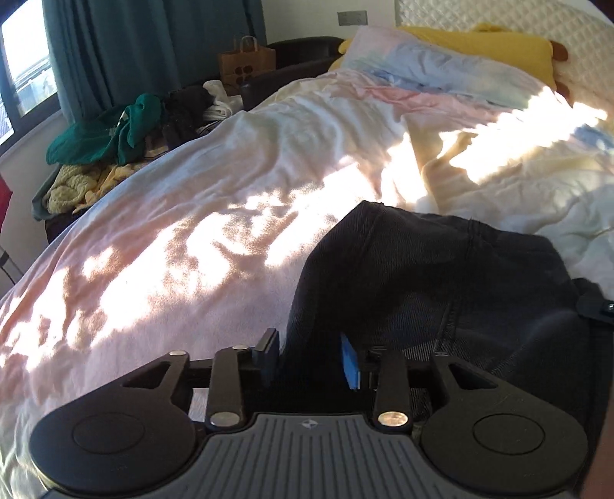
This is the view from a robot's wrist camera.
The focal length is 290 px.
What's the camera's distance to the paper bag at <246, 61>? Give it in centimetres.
118.5 cm

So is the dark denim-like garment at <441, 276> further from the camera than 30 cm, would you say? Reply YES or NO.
NO

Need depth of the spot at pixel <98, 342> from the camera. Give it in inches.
8.0 in

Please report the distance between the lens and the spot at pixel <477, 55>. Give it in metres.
0.607 m

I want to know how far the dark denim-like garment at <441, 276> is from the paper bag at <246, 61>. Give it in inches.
60.1 in

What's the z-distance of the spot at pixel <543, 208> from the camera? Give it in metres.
0.274 m

